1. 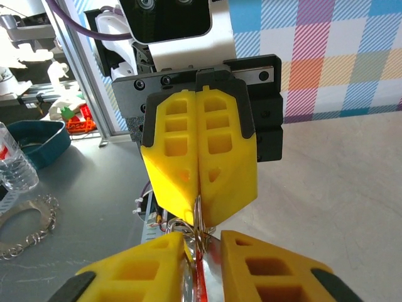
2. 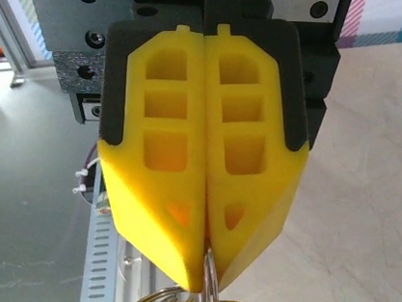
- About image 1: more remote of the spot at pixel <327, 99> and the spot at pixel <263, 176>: The spot at pixel <327, 99>
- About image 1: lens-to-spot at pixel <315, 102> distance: 0.743 meters
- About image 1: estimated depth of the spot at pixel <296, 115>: 0.772 meters
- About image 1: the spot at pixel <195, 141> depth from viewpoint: 0.105 meters
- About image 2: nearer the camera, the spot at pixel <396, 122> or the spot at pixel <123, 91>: The spot at pixel <123, 91>
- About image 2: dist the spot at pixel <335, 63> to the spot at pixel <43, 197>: 0.476 meters
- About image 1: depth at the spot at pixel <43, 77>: 1.126 meters
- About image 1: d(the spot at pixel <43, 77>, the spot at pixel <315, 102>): 1.149 meters
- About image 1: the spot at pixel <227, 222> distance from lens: 0.482 meters
